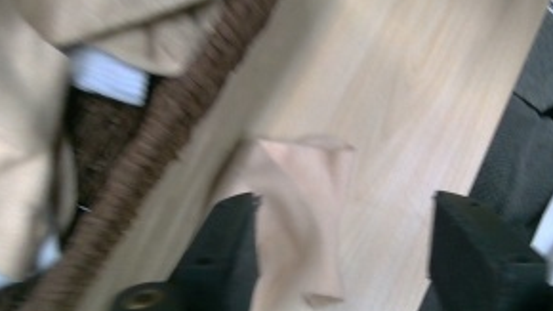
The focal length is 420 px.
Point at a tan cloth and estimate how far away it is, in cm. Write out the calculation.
Pixel: (294, 174)
Opposite edges: (284, 144), (284, 308)
Apparent span = 308 − 144 = 164 px
Real span ≈ 9.2 cm
Depth = focal length × real span ÷ apparent span = 420 × 9.2 ÷ 164 = 23.6 cm
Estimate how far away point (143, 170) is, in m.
0.109
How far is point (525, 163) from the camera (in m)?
0.363
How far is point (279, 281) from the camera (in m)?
0.232
